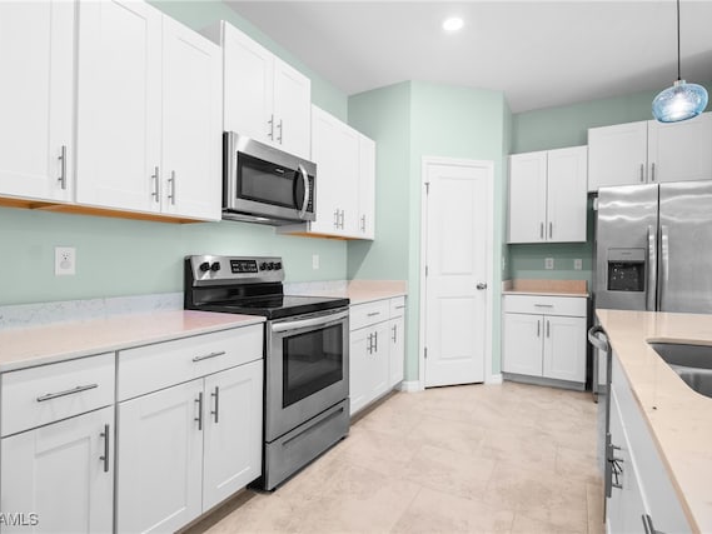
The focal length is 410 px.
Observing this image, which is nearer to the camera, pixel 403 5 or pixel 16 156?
pixel 16 156

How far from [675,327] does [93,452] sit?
7.25 ft

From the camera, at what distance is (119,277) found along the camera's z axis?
1999mm

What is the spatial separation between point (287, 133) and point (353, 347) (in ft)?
4.91

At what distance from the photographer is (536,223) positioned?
4.13 m

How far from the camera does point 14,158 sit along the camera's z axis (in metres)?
1.38

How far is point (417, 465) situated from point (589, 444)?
117 centimetres

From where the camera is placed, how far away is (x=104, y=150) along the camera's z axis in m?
1.64

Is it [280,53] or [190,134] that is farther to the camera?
[280,53]

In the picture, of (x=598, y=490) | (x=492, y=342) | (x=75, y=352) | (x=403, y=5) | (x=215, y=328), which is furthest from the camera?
(x=492, y=342)

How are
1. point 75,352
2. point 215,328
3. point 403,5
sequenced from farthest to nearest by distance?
point 403,5
point 215,328
point 75,352

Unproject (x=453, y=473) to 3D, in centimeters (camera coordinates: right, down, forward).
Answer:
(53, 112, 225)

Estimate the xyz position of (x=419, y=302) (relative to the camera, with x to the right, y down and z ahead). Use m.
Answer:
(0.57, 0.32, 3.72)

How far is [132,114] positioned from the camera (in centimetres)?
174

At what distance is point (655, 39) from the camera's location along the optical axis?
306cm

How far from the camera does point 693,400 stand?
2.59 feet

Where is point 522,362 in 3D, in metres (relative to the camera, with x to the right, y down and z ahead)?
(1.58, 0.90, 3.93)

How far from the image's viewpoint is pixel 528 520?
1.85 m

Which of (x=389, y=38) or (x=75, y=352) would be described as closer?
(x=75, y=352)

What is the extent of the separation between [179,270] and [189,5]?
152 centimetres

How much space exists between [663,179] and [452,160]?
70.0 inches

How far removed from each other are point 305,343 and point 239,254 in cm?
83

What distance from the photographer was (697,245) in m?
3.11
